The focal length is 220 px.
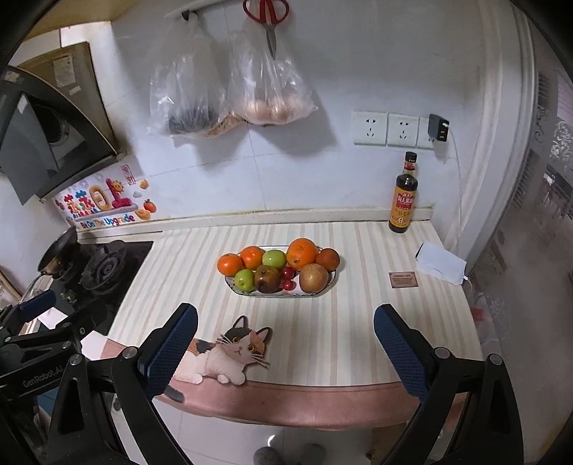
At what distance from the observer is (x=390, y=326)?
0.300 feet

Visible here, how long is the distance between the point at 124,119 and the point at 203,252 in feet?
1.678

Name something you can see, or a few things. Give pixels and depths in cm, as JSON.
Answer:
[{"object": "dark red apple", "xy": [267, 279], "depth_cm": 47.9}, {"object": "oval plate", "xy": [236, 288], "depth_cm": 52.0}, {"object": "sauce bottle", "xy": [404, 195], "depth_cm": 52.3}, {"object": "cat-shaped mat", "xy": [226, 354], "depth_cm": 42.4}, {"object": "small card", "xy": [404, 279], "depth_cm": 49.7}, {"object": "brown pear", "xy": [313, 277], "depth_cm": 45.7}]

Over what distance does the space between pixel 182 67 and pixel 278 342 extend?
60.7 centimetres

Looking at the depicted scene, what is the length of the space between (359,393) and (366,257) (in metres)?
0.348

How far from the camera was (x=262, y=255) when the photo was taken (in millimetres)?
561

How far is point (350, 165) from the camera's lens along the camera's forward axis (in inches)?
21.88

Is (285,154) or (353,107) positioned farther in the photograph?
(285,154)

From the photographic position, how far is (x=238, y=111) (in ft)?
1.369

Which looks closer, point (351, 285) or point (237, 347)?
point (237, 347)

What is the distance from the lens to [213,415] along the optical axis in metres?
0.345

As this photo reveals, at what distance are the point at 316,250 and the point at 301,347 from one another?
228 millimetres

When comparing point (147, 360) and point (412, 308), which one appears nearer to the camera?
point (147, 360)

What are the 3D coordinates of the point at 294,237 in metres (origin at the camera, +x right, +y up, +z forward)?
(0.029, 0.016, 0.655)

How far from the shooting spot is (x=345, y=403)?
32.2cm

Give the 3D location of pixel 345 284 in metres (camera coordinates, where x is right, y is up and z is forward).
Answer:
(0.147, -0.100, 0.517)

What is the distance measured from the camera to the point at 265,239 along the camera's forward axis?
666 mm

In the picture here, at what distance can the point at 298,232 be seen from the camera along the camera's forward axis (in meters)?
0.671
